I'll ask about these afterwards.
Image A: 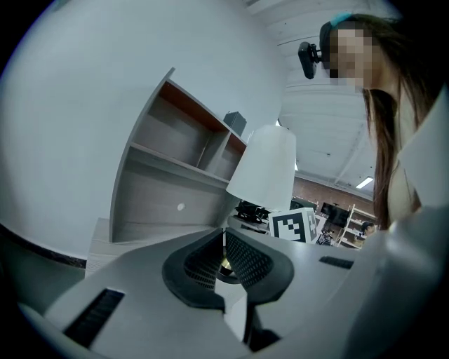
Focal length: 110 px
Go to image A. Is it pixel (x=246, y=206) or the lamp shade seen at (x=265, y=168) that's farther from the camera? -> pixel (x=246, y=206)
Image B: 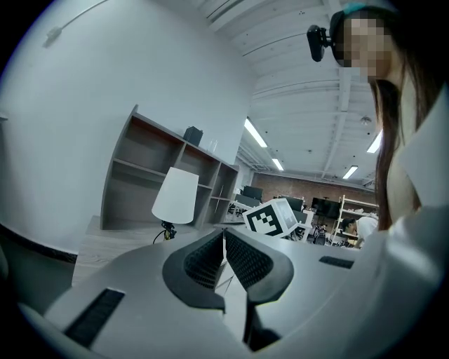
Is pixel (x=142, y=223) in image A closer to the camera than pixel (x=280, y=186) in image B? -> yes
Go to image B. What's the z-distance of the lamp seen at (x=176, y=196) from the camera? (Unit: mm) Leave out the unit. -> 322
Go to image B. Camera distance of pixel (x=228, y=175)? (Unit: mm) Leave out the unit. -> 1023
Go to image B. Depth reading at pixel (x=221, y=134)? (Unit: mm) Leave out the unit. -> 935
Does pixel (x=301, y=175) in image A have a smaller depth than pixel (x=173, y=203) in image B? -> no
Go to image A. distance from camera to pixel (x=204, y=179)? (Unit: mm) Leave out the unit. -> 580
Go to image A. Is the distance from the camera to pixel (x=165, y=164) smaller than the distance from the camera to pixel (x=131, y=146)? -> no
